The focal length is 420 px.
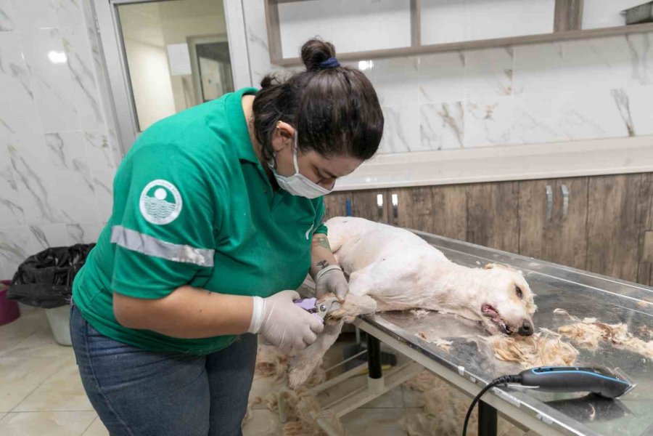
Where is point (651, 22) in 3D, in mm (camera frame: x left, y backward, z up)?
(-1877, -2402, 1126)

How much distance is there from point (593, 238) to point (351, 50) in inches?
75.7

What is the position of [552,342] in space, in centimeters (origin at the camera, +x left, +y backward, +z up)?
(-59, -109, -33)

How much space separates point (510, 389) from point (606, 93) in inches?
105

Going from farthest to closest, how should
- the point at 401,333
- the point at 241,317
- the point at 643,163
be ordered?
the point at 643,163
the point at 401,333
the point at 241,317

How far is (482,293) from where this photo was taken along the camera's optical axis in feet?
4.13

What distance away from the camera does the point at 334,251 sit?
1.85 m

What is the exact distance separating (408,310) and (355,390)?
30.1 inches

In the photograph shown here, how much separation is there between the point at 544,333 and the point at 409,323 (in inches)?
14.7

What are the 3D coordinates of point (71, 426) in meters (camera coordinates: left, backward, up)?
(1.23, -2.00, -1.00)

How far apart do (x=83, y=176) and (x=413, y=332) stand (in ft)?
9.20

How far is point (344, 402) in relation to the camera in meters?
1.79

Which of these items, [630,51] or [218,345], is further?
[630,51]

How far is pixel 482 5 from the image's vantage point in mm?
2705

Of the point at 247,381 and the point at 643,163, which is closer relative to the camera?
the point at 247,381

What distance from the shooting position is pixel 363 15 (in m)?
2.81

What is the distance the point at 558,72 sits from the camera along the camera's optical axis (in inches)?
110

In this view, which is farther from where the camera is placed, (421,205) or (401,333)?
(421,205)

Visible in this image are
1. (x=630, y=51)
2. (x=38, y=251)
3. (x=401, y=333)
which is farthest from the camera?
(x=38, y=251)

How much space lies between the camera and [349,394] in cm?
193

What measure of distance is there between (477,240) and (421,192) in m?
0.43

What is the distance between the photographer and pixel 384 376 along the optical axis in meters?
1.84

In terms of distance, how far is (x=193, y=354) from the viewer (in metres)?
1.01
